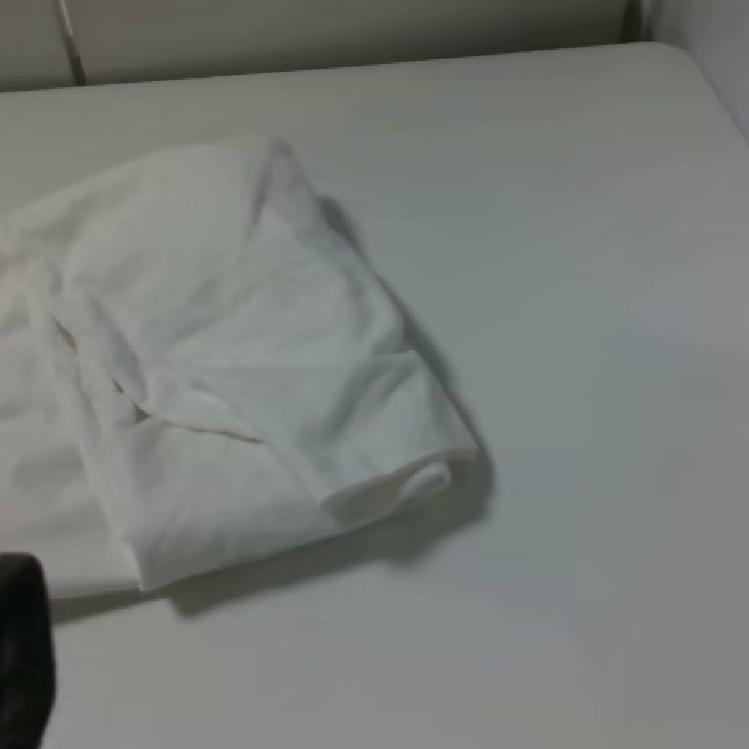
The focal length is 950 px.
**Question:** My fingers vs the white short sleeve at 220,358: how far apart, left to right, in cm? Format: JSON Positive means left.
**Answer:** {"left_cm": 7.4}

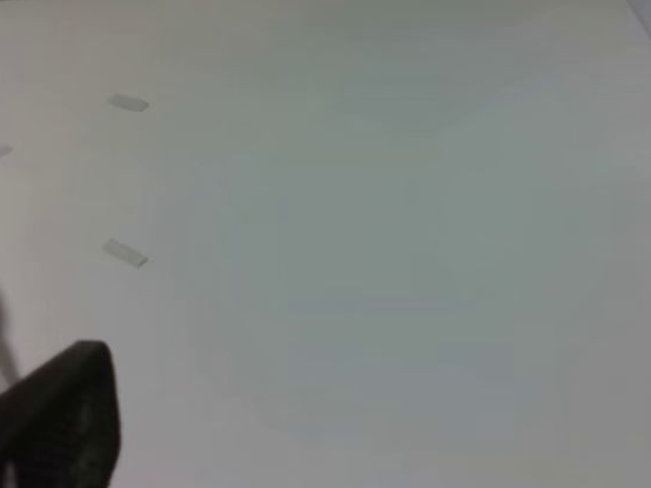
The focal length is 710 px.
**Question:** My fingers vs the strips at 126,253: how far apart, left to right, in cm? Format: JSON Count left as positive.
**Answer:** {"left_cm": 14.5}

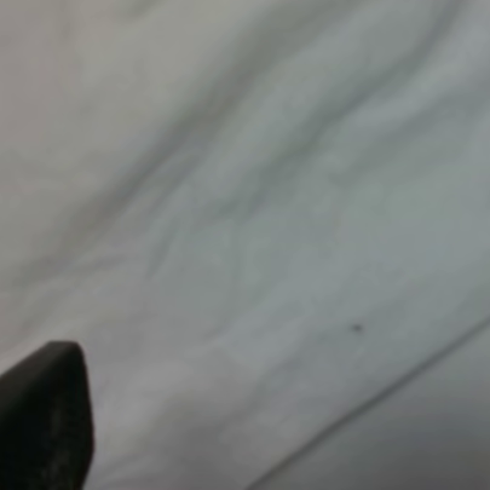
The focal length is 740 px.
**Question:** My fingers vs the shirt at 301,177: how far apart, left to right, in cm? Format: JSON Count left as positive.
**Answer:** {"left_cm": 1.6}

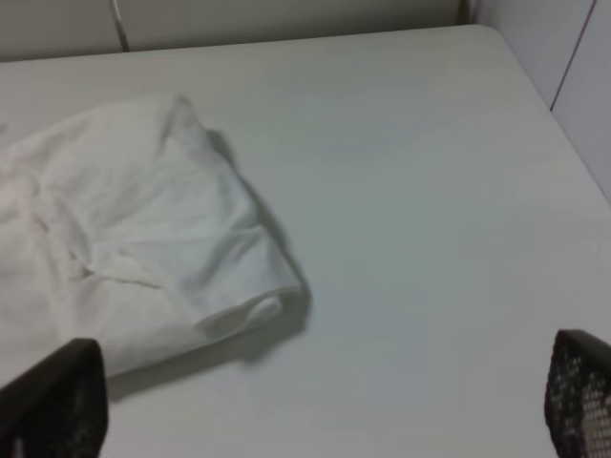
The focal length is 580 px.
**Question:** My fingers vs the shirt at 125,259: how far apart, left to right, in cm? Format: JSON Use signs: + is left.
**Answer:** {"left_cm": 13.2}

